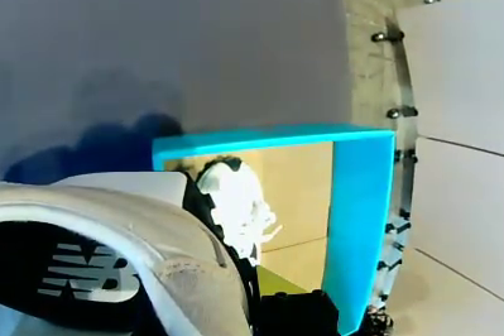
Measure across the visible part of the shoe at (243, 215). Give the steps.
Physical span ≈ 13.3 cm
Edge pixels: (217, 160), (261, 253)
Apparent span = √((261 - 217)² + (253 - 160)²) = 103 px
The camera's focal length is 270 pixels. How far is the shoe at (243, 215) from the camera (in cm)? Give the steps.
Depth = focal length · physical span / apparent span = 270 · 13.3 / 103 = 34.9 cm
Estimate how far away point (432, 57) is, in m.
1.135
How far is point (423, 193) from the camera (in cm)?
147.7
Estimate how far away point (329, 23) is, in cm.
39.6
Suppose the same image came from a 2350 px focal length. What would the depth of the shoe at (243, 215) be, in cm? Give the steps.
Depth = focal length · physical span / apparent span = 2350 · 13.3 / 103 = 303.4 cm
